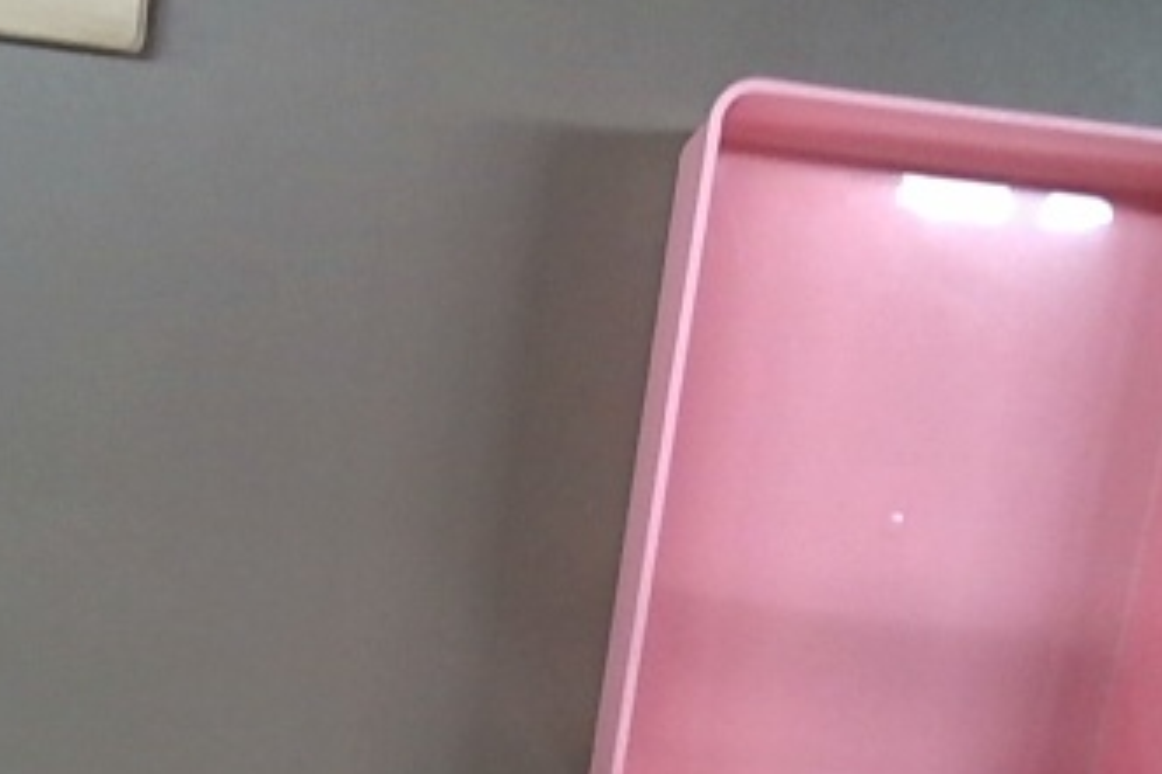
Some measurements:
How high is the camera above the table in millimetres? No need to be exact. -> 558
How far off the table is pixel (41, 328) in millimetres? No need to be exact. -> 0
